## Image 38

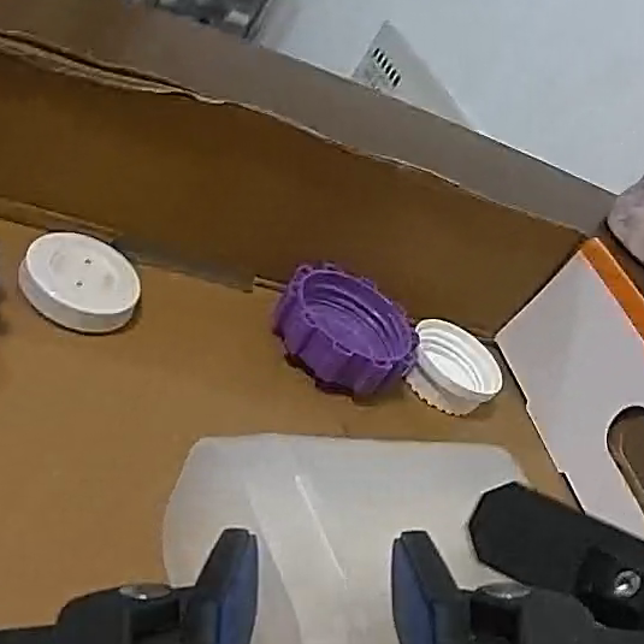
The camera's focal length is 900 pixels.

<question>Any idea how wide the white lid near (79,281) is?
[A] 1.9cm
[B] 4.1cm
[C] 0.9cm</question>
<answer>[B] 4.1cm</answer>
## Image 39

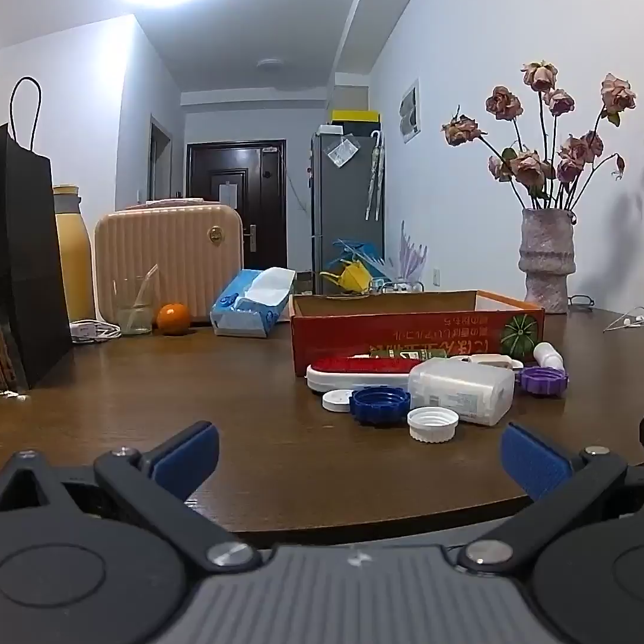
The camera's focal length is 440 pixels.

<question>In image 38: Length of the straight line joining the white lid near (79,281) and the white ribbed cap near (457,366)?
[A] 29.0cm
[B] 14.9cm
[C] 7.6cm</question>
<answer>[B] 14.9cm</answer>
